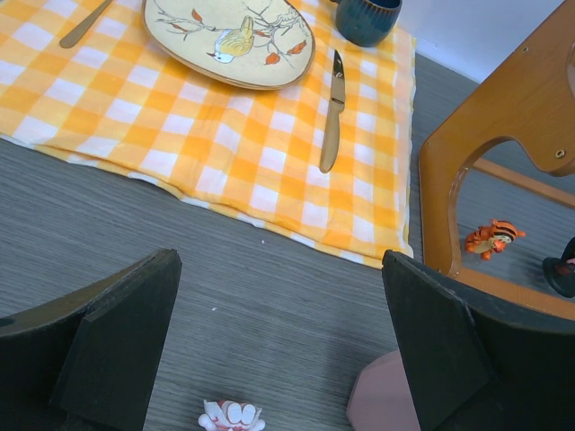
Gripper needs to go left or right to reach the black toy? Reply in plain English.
Easy: right.
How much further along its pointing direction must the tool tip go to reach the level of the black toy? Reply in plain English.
Approx. 4.5 in.
